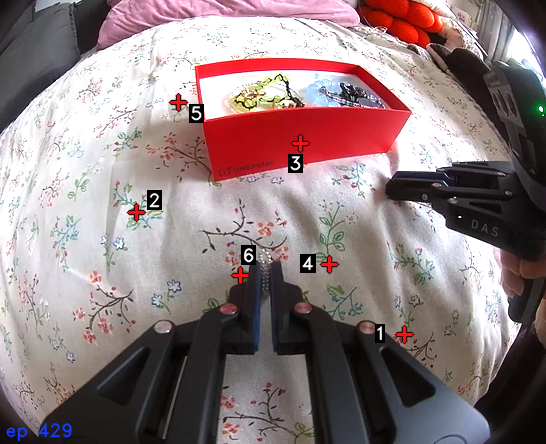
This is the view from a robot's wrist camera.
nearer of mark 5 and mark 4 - mark 4
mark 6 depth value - 12.2 cm
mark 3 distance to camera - 14.4 cm
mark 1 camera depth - 10.5 cm
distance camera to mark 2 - 13.0 cm
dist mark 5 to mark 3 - 14.9 cm
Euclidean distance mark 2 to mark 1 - 20.9 cm
